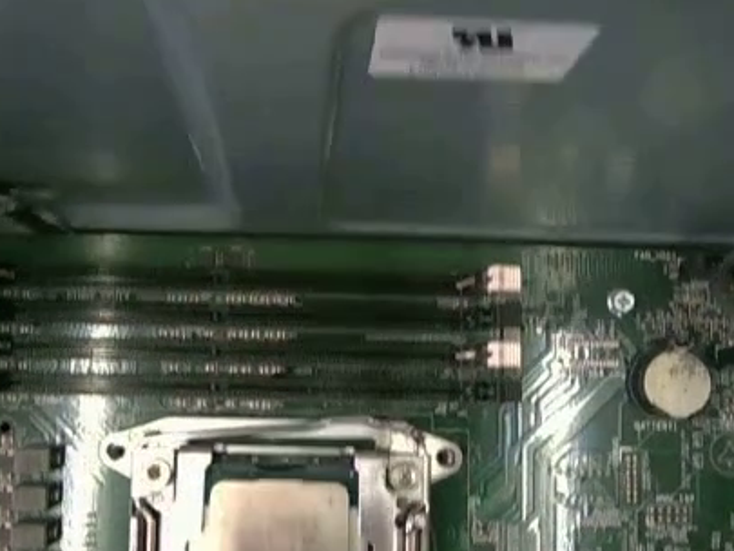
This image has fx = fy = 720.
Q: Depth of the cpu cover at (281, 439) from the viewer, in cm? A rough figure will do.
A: 20
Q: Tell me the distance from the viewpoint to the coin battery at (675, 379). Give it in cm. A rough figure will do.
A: 20
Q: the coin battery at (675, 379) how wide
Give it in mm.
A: 23
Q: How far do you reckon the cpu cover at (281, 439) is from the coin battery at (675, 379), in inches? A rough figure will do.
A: 4
